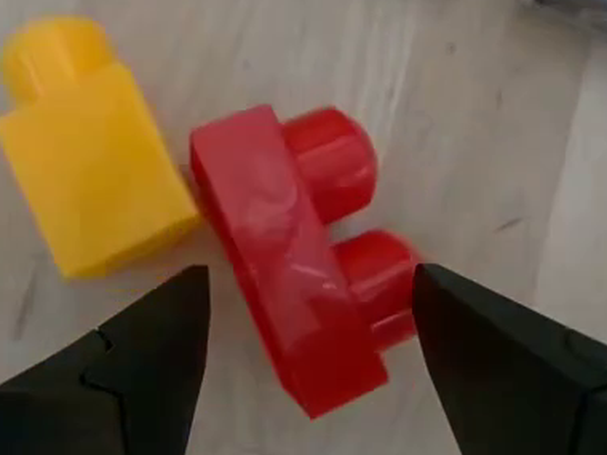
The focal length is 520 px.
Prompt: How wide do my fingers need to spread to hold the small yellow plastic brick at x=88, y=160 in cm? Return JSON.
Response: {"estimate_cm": 3.1}

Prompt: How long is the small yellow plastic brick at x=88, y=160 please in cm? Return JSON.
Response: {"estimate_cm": 5.6}

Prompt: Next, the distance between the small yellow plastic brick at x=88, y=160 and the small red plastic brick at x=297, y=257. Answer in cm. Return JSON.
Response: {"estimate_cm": 4.8}

